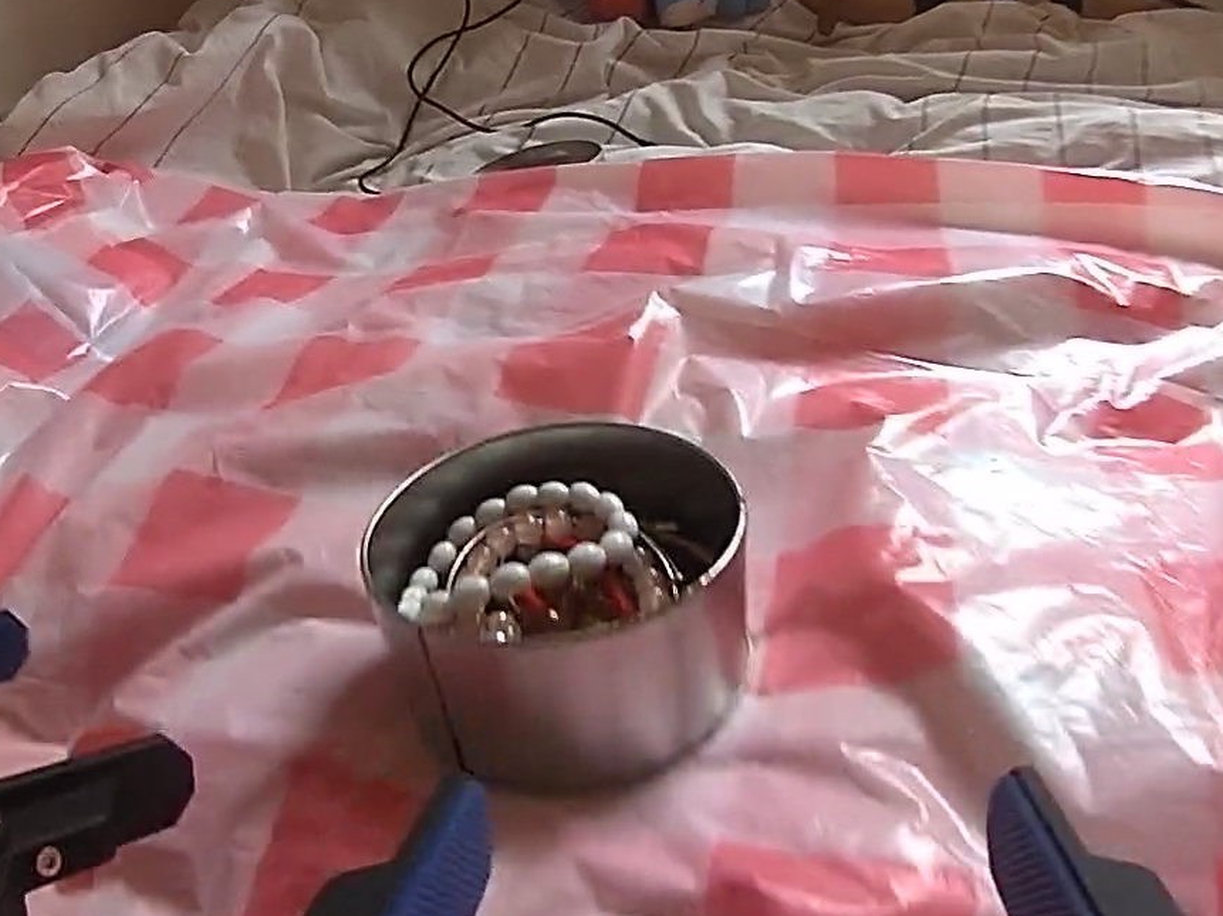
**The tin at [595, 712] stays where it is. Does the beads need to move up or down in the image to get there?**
down

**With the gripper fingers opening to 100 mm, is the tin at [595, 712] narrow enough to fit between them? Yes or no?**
yes

